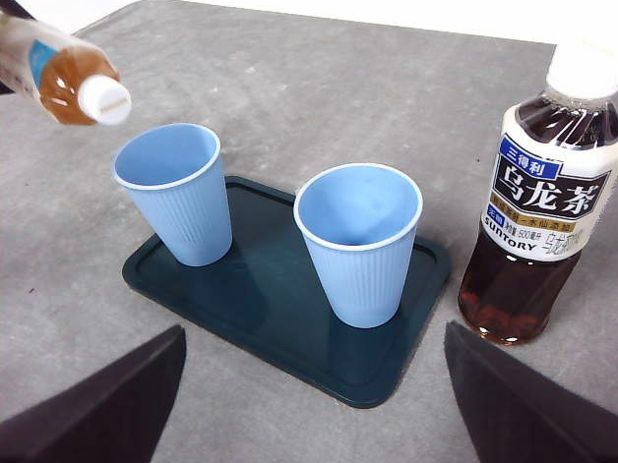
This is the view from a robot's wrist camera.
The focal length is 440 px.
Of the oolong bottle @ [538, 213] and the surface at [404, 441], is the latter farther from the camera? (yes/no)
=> Yes
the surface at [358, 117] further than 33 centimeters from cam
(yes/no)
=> Yes
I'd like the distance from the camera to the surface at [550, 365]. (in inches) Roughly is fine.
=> 12 inches
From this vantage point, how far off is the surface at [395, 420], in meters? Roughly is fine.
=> 0.29 meters
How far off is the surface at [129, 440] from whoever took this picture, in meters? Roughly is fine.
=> 0.09 meters
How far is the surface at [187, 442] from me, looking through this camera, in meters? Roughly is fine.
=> 0.30 meters
